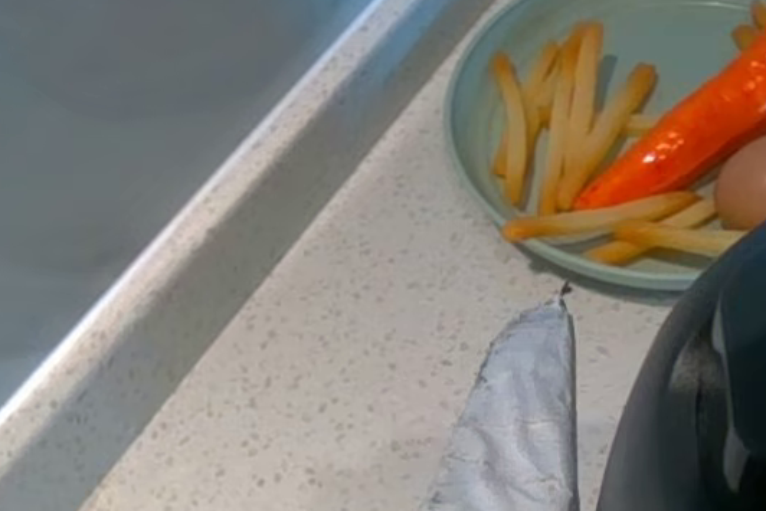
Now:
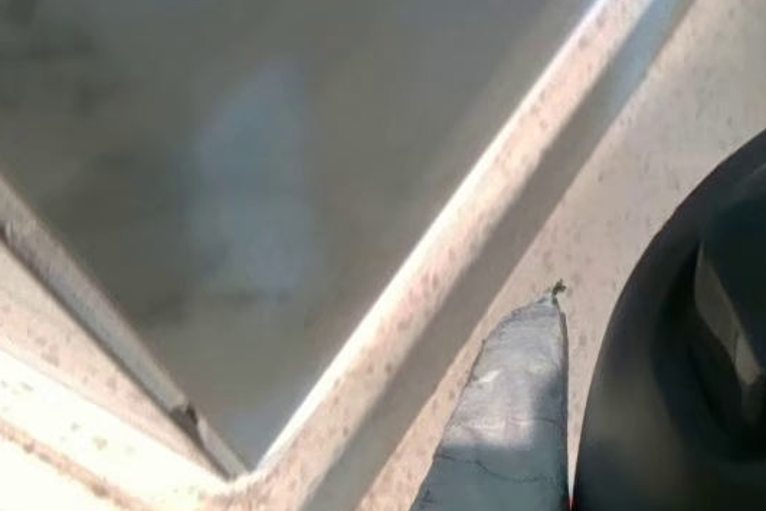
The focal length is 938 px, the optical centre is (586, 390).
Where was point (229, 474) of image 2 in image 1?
out of view
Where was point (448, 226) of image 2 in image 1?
[119, 294]
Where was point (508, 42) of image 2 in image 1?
[152, 147]
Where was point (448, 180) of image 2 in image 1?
[113, 257]
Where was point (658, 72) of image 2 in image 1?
[367, 166]
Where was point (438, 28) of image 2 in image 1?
[39, 136]
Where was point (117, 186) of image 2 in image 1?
out of view
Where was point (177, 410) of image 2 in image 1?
out of view
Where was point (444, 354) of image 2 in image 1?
[139, 400]
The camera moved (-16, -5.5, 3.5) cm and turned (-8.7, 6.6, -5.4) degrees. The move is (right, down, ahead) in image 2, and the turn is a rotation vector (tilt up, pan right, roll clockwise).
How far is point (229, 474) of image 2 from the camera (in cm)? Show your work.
In image 1: out of view, so can't triangulate
Depth by eye: about 23.3 cm
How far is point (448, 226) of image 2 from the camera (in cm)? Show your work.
In image 1: (119, 294)
Lens distortion: small
With the camera's turn undone = (119, 294) rotated by (8.7, -6.6, 5.4) degrees = (-24, 81)
Disparity in x = -24 - 448 = -472 px
Pixels from centre = -24 - 586 = -610 px
Depth = (focal length * move right - pixels from centre * move ahead) / disparity = (938 * (-16) - (-610) * 3.5) / (-472) = (-15008 - (-2135)) / (-472) = -12873 / (-472) = 27.3 cm
